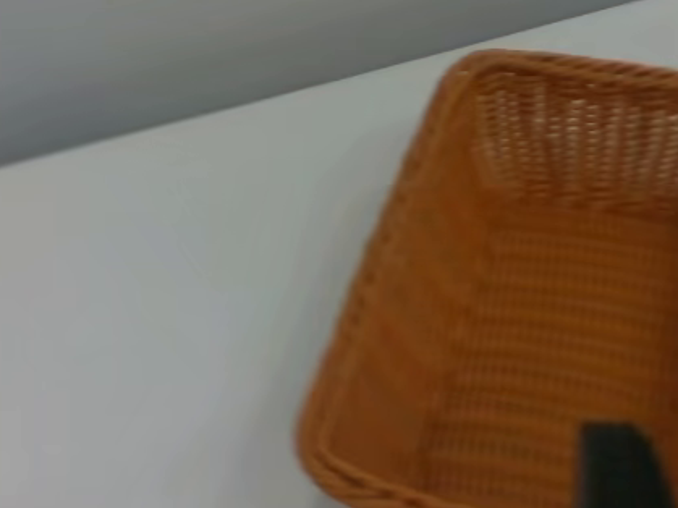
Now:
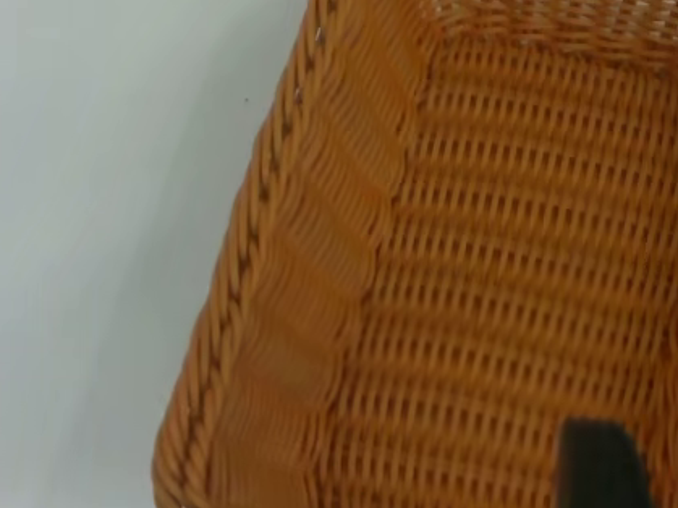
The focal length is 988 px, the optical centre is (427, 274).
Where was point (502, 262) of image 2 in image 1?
[553, 348]
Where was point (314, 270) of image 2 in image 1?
[408, 343]
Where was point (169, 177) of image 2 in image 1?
[308, 306]
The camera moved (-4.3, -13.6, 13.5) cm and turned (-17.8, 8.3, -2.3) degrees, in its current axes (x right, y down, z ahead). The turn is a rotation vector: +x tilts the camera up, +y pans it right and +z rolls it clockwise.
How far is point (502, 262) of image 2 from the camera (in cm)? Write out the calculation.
In image 1: (553, 348)
Lens distortion: small
With the camera's turn undone = (553, 348) rotated by (17.8, -8.3, 2.3) degrees = (413, 39)
Shift in y = 39 - 262 = -223 px
Pixels from centre = 39 - 274 = -235 px
Depth = (focal length · move down - pixels from centre · move ahead) / shift = (988 · (-13.6) - (-235) · 13.5) / (-223) = (-13436.8 - (-3172.5)) / (-223) = -10264.3 / (-223) = 46.0 cm
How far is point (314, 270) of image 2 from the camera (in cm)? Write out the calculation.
In image 1: (408, 343)
Lens distortion: small
With the camera's turn undone = (408, 343) rotated by (17.8, -8.3, 2.3) degrees = (263, 26)
Shift in y = 26 - 270 = -244 px
Pixels from centre = 26 - 274 = -248 px
Depth = (focal length · move down - pixels from centre · move ahead) / shift = (988 · (-13.6) - (-248) · 13.5) / (-244) = (-13436.8 - (-3348)) / (-244) = -10088.8 / (-244) = 41.3 cm
